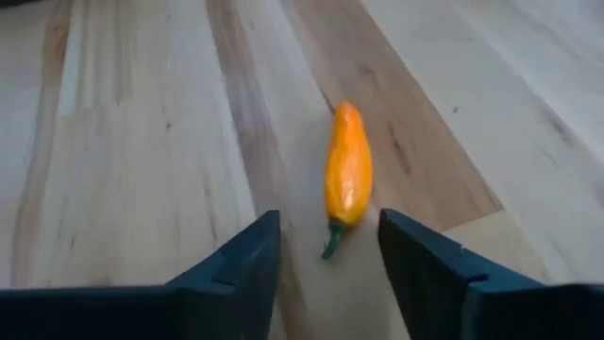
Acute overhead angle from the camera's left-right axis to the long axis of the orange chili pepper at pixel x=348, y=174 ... 84 deg
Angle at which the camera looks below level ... 60 deg
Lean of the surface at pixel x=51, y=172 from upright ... 90 deg
